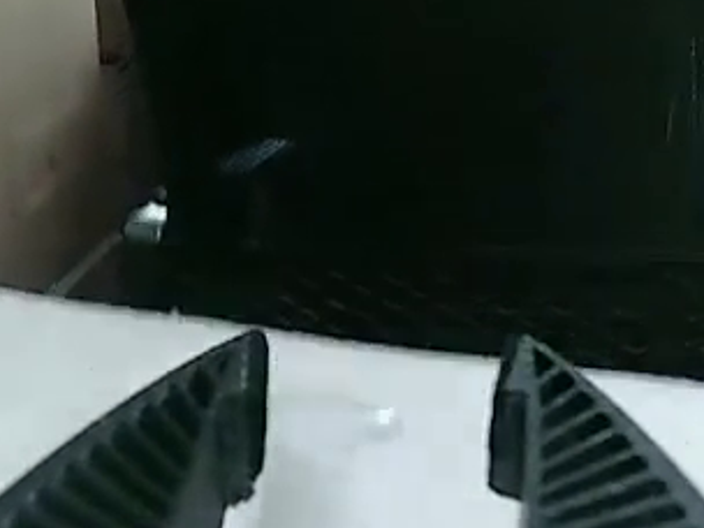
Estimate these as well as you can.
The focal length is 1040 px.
Say which is nearer to the lens: the spot at pixel column 244, row 82 or the spot at pixel column 526, row 468. Answer in a sentence.
In this photo, of the spot at pixel column 244, row 82 and the spot at pixel column 526, row 468, the one closer to the camera is the spot at pixel column 526, row 468.
distance the spot at pixel column 559, row 281 and the spot at pixel column 170, row 133
Answer in a sentence.
In the real scene, the spot at pixel column 559, row 281 and the spot at pixel column 170, row 133 are separated by 25.8 cm, point to point.
Let me know the depth of the spot at pixel column 195, row 482. Answer in a sentence.
The camera is separated from the spot at pixel column 195, row 482 by 11.1 cm.
is the spot at pixel column 429, row 306 further away than 170 cm from cam
Write 1 for yes and 0 for no.
0
the depth at the spot at pixel column 466, row 316? Answer in a sentence.
The depth of the spot at pixel column 466, row 316 is 66.6 cm.
Guess how far the spot at pixel column 170, row 133 is from the lens. Answer in a sentence.
The depth of the spot at pixel column 170, row 133 is 64.5 cm.
Would the spot at pixel column 559, row 281 be more than 80 cm from the camera in this shot? Write 1 for yes and 0 for no.
0
